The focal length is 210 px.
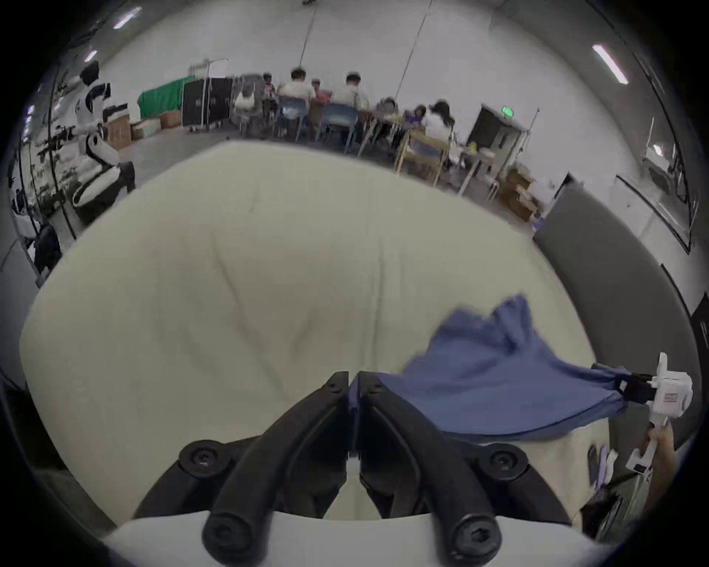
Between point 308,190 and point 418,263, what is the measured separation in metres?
0.405

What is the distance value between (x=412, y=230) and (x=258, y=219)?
1.363 ft

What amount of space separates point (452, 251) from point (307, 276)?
430 millimetres

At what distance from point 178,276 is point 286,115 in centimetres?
333.9

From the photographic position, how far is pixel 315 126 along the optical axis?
2.695 meters

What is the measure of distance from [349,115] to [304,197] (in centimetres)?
254.4

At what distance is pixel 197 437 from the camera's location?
15.9 cm

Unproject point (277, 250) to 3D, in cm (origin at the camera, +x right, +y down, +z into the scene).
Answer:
(-15.3, -6.7, 39.5)

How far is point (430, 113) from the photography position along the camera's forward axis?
6.258 feet

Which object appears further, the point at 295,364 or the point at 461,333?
the point at 461,333

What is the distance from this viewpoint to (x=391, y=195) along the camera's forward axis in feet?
2.401

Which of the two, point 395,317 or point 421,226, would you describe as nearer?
point 395,317

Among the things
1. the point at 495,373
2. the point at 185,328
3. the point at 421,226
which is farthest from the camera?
the point at 421,226

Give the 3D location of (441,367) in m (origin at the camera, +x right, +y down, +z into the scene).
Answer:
(0.136, 0.131, 0.296)

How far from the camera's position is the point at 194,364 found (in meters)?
0.217

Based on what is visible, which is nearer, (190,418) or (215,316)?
(190,418)

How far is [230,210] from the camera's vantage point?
452 mm

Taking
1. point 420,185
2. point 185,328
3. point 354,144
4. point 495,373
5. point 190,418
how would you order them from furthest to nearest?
1. point 354,144
2. point 420,185
3. point 495,373
4. point 185,328
5. point 190,418

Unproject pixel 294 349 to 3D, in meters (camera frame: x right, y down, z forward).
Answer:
(-0.084, 0.091, 0.276)

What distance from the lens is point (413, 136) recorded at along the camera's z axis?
2.143m

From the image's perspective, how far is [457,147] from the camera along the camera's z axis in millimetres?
2459

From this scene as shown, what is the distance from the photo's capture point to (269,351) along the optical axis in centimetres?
26.4

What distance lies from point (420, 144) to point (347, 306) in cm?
265.0
